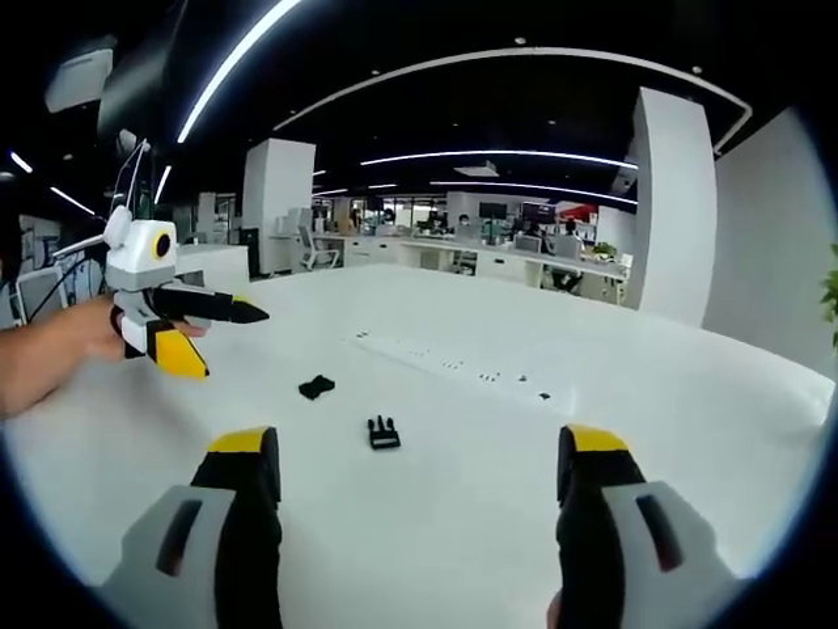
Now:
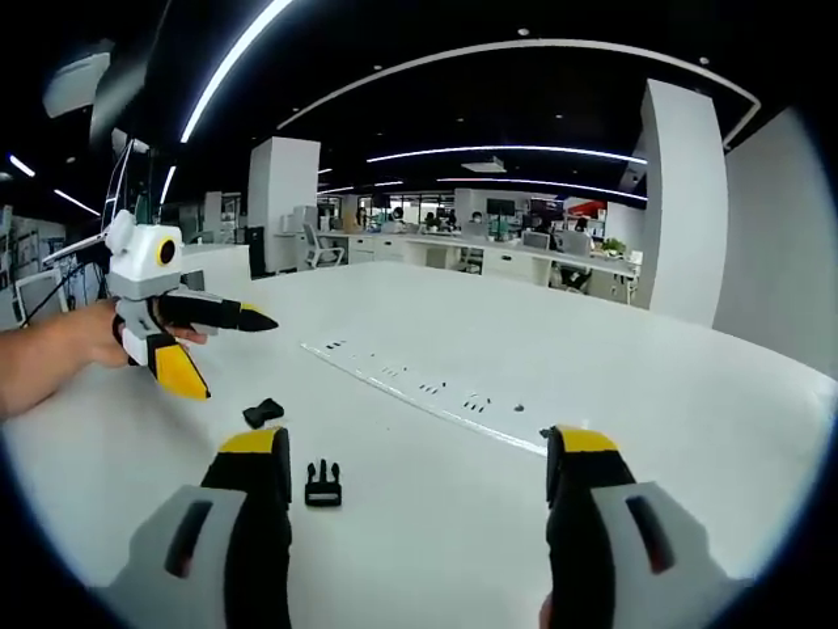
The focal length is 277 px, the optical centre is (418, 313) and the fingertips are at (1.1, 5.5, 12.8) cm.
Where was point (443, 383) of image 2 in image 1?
[460, 362]
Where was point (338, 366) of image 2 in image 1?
[370, 350]
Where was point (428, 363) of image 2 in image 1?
[445, 348]
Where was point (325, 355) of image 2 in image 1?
[358, 342]
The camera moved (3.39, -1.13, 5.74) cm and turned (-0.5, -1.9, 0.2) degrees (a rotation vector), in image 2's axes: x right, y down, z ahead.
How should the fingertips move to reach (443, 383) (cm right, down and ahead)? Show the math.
Same point in image 1: (460, 362)
Lens distortion: small
Corrected for the turn = (460, 362) rotated by (0.5, 1.9, -0.2) degrees = (470, 360)
Parallax in x = 470 - 443 = 27 px
Pixels from centre = 470 - 418 = 52 px
Depth = (focal length · move right - pixels from centre · move ahead) / parallax = (277 · 3.39 - 52 · 5.74) / 27 = (939.03 - 298.48) / 27 = 640.55 / 27 = 23.7 cm
Right of the camera ≈ 2.2 cm
Down from the camera ≈ 6.2 cm
From the fingertips = (right, down, depth) - fingertips = (2.2, 6.2, 23.7) - (1.1, 5.5, 12.8) = (1.1, 0.7, 10.9) cm
Would the fingertips close on that exact spot? no
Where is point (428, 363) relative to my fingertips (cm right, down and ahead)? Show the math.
Same point in image 1: (445, 348)
Lens distortion: small
Corrected for the turn = (445, 348) rotated by (0.5, 1.9, -0.2) degrees = (454, 346)
Parallax in x = 454 - 428 = 26 px
Pixels from centre = 454 - 418 = 36 px
Depth = (focal length · move right - pixels from centre · move ahead) / parallax = (277 · 3.39 - 36 · 5.74) / 26 = (939.03 - 206.64) / 26 = 732.39 / 26 = 28.2 cm
Right of the camera = (x - centre x) · depth / focal length = (428 - 418) · 28.2 / 277 = 1.0 cm
Down from the camera = (y - centre y) · depth / focal length = (363 - 313) · 28.2 / 277 = 5.1 cm
From the fingertips = (right, down, depth) - fingertips = (1.0, 5.1, 28.2) - (1.1, 5.5, 12.8) = (-0.1, -0.4, 15.4) cm
Would the fingertips close on that exact spot? no
